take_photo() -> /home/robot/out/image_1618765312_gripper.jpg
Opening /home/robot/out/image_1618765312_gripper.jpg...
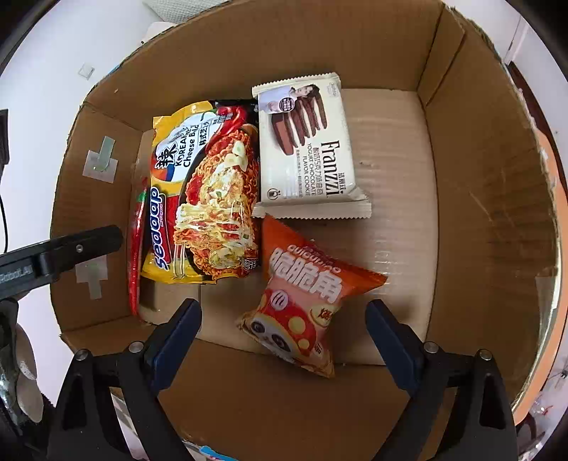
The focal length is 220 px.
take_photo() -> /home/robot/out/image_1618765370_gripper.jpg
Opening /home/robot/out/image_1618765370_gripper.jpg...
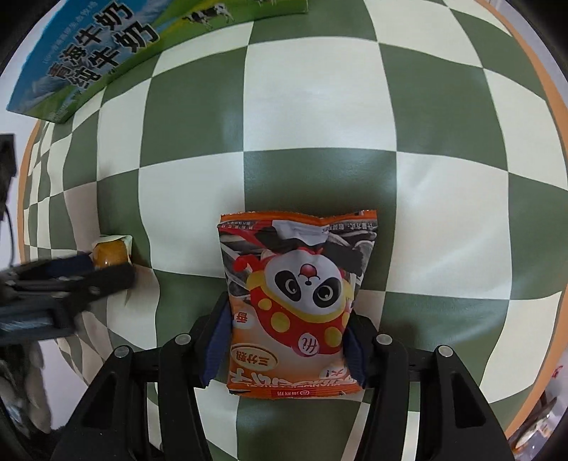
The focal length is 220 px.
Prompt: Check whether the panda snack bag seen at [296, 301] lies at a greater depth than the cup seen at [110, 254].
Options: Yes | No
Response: No

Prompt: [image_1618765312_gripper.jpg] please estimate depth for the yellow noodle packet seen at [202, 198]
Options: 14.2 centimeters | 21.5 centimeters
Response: 14.2 centimeters

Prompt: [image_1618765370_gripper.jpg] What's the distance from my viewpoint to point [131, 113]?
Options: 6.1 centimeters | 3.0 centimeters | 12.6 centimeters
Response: 12.6 centimeters

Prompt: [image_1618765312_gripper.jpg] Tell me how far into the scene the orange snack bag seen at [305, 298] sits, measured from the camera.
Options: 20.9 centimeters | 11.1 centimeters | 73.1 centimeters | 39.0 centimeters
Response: 11.1 centimeters

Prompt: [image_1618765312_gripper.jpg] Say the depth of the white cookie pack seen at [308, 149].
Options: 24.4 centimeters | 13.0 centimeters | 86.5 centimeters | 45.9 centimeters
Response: 13.0 centimeters

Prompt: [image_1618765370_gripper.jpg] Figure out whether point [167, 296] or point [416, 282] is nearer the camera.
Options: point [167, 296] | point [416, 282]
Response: point [416, 282]

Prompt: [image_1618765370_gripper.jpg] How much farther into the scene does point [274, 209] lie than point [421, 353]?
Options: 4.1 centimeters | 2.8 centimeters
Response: 4.1 centimeters

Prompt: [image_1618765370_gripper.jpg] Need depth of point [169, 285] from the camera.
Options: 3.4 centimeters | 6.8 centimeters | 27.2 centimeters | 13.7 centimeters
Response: 13.7 centimeters

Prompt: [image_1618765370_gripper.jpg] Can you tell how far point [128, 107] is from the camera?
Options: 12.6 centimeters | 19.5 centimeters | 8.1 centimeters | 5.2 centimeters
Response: 12.6 centimeters

